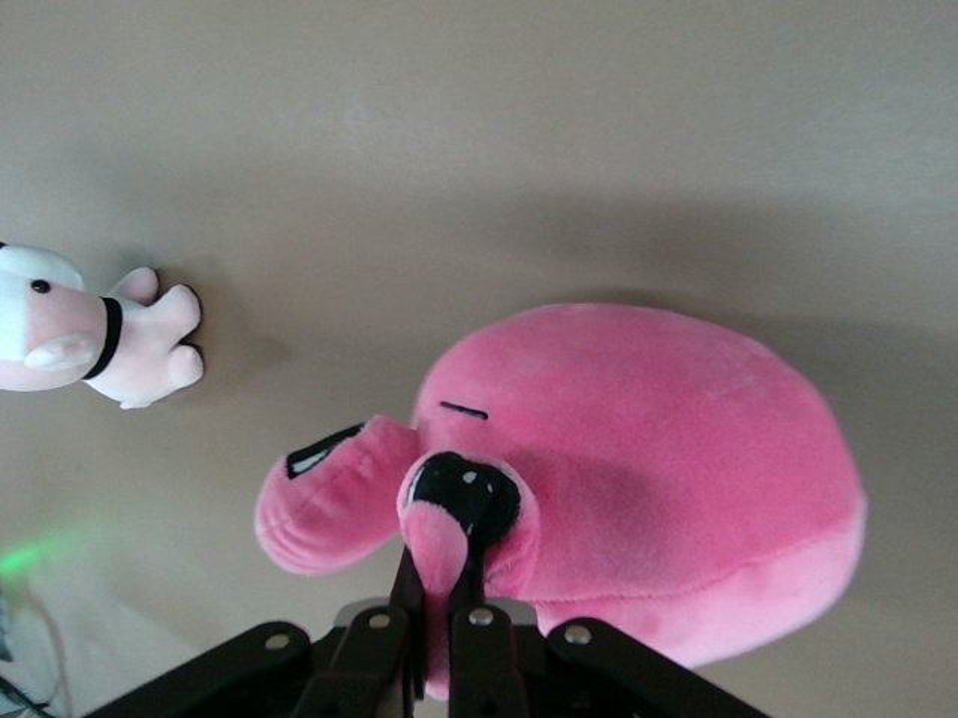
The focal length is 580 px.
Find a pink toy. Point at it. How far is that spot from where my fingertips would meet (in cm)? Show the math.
Where the fingertips would meet: at (444, 572), depth ≈ 16.4 cm
Pink toy: at (653, 471), depth ≈ 20.3 cm
Forward = object depth - fingertip depth = 20.3 - 16.4 = 3.9 cm
Right of the fingertips ≈ 7.1 cm
Down from the fingertips ≈ -2.1 cm
Distance = sqrt(forward^2 + right^2 + down^2) = sqrt(3.9^2 + 7.1^2 + (-2.1)^2) = 8.4 cm
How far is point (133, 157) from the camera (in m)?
0.523
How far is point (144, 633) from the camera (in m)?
0.743
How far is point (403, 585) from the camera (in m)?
0.134
